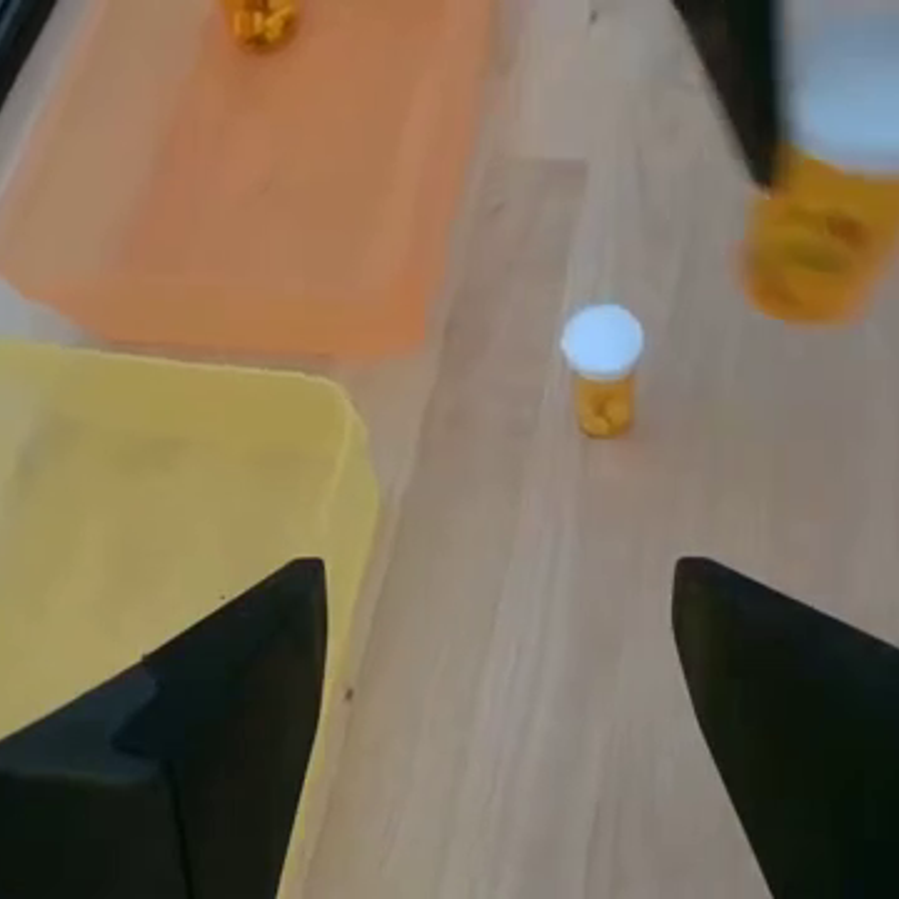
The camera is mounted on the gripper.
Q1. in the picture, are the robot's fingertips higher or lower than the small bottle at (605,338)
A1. In the picture, the robot's fingertips appear lower than the small bottle at (605,338).

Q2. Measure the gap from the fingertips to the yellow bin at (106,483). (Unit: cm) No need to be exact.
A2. Distance from the claw tips to the yellow bin at (106,483) is estimated at 29 centimeters.

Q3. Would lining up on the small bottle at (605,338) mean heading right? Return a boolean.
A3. true

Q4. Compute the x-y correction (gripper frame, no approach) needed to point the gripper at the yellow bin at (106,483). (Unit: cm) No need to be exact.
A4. To line the gripper up with the yellow bin at (106,483) in its own frame, it should move 15 centimeters left and 8 centimeters down.

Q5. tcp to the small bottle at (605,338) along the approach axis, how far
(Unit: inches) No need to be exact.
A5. Moving straight along its axis, the tool tip reaches the level of the small bottle at (605,338) after 7 inches.

